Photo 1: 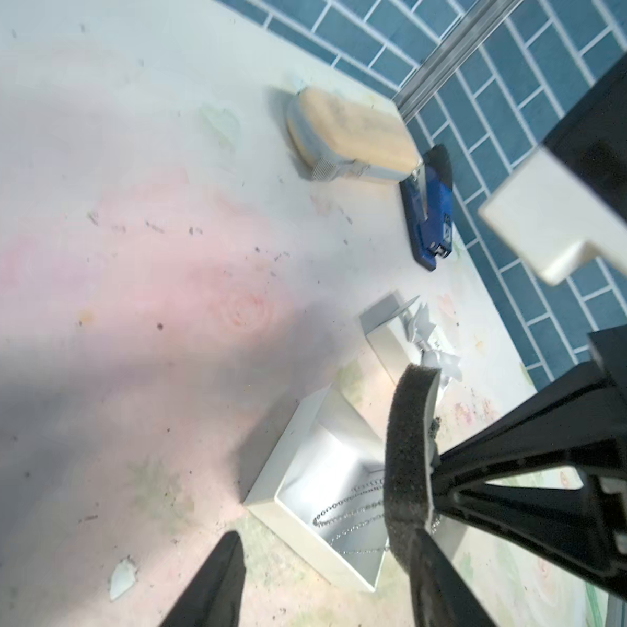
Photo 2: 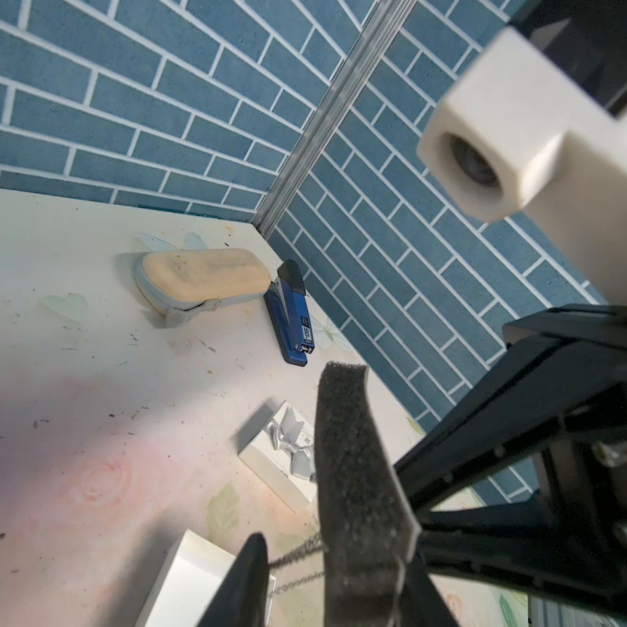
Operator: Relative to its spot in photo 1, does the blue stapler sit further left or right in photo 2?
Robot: left
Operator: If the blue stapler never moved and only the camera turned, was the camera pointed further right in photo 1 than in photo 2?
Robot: no
